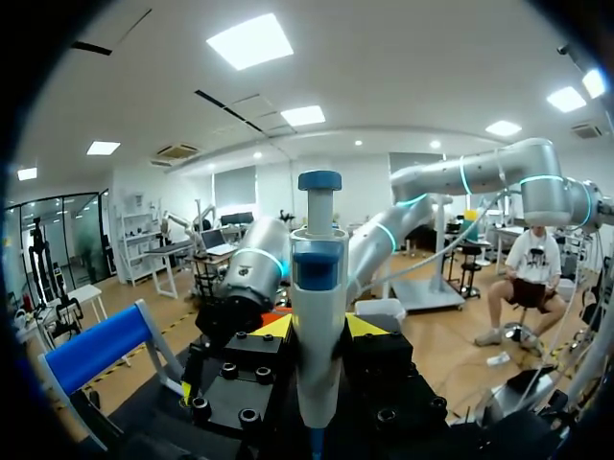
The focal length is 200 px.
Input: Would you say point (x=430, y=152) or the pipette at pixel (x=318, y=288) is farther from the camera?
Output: point (x=430, y=152)
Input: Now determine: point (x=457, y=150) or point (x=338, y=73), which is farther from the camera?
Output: point (x=457, y=150)
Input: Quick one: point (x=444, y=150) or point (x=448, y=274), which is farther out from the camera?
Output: point (x=444, y=150)
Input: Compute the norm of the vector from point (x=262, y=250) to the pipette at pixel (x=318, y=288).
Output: 0.28 m
